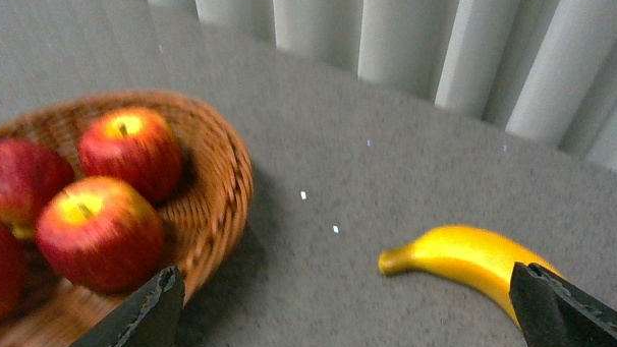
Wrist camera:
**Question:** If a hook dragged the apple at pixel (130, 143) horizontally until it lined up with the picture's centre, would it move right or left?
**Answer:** right

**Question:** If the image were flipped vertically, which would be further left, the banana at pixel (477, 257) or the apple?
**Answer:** the apple

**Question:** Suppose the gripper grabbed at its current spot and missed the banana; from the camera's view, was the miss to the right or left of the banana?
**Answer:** left

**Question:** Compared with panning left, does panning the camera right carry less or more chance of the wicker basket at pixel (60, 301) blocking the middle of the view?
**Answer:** less

